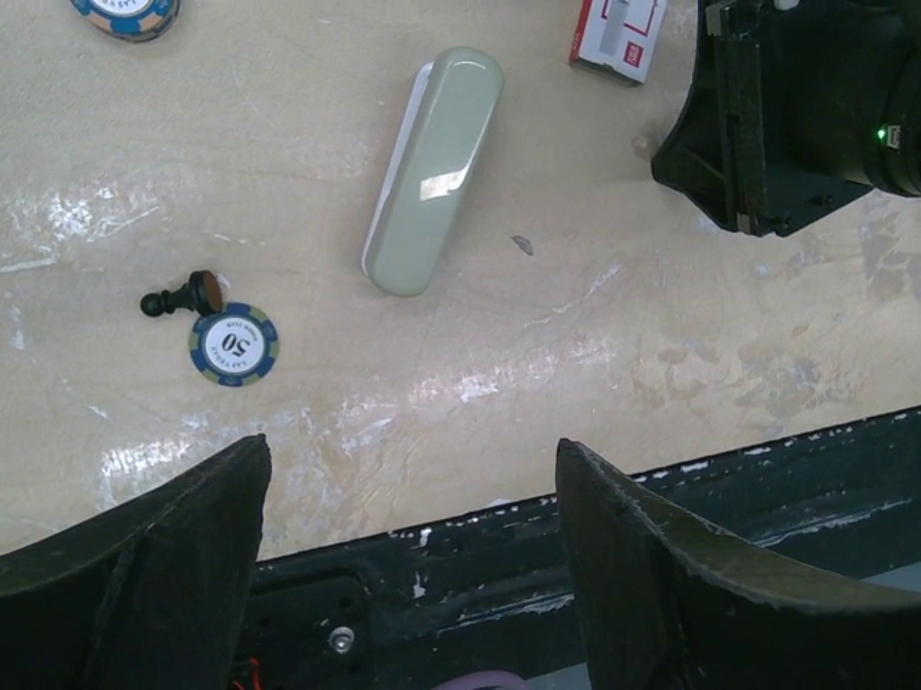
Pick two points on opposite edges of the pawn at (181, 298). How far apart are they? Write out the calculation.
Real span ≈ 3.5 cm
Endpoints: (141, 308), (219, 289)
Span in pixels = √((219 - 141)² + (308 - 289)²) = 80 px
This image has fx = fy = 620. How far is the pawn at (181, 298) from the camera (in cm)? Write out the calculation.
Depth = focal length · real span / span in pixels = 620 · 3.5 / 80 = 27.1 cm
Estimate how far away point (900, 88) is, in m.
0.178
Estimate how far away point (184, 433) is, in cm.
29.2
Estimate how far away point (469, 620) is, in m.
0.345
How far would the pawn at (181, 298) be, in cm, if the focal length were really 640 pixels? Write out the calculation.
Depth = focal length · real span / span in pixels = 640 · 3.5 / 80 = 28.0 cm
